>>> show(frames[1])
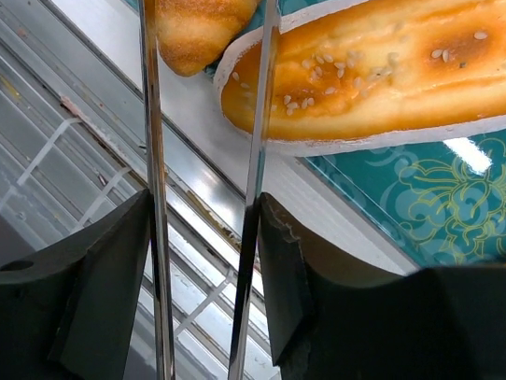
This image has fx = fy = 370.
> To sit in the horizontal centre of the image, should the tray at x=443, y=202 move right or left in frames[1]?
Left.
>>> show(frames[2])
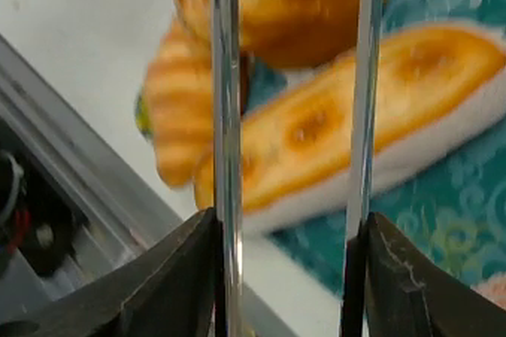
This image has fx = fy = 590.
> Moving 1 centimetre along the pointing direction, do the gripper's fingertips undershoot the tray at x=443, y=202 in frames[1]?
Yes.
